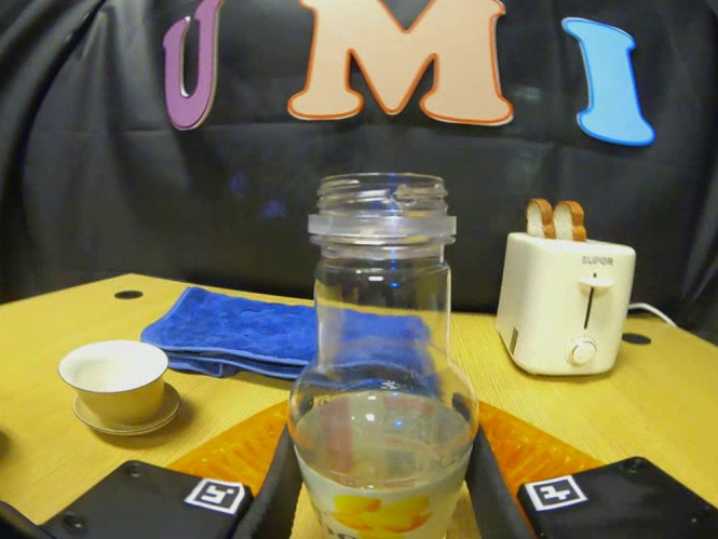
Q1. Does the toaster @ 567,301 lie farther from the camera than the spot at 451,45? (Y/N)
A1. N

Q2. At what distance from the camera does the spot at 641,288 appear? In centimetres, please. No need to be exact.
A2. Its depth is about 48 centimetres.

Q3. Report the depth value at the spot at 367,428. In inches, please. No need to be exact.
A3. Looks like 4 inches.

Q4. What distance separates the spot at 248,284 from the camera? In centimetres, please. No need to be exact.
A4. Somewhere near 64 centimetres.

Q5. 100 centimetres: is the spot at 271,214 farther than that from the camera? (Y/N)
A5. N

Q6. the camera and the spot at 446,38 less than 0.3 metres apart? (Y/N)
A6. N

